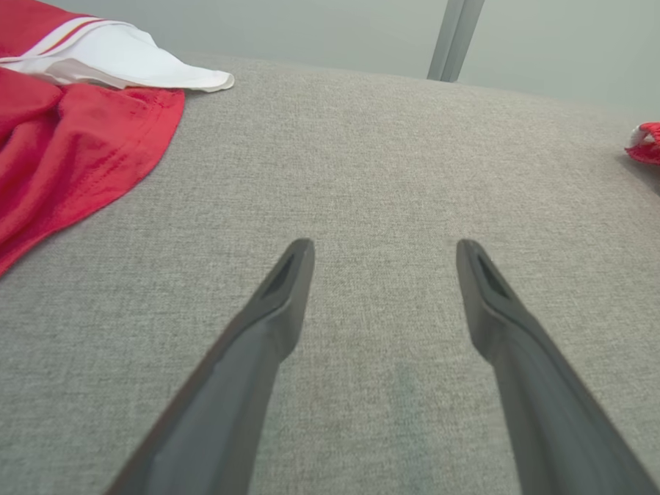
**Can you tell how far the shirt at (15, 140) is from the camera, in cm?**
roughly 16.8 cm

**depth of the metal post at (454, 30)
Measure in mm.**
roughly 617 mm

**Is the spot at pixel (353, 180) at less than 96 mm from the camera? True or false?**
false

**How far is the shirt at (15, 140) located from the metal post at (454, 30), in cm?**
roughly 68.2 cm

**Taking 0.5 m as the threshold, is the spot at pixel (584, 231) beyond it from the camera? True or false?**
false

